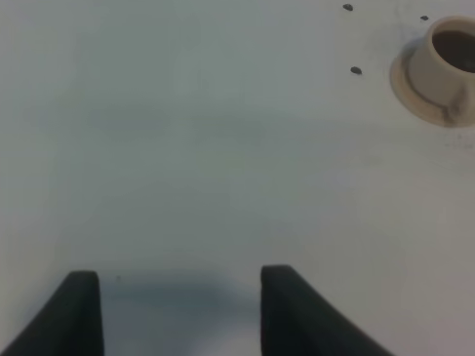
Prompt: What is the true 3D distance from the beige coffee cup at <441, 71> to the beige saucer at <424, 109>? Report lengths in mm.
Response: Around 31 mm

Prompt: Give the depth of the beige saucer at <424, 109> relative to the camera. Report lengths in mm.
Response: Around 403 mm

